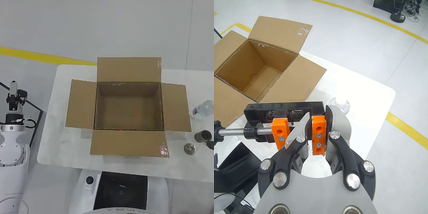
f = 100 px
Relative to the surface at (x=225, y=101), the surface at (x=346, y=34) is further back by 135 centimeters.
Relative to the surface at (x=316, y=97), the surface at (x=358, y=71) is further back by 85 centimeters.
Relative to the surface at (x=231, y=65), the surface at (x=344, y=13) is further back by 149 centimeters.
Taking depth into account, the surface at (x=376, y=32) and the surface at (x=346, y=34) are 52 centimeters apart.
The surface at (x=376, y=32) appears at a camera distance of 163 centimeters.
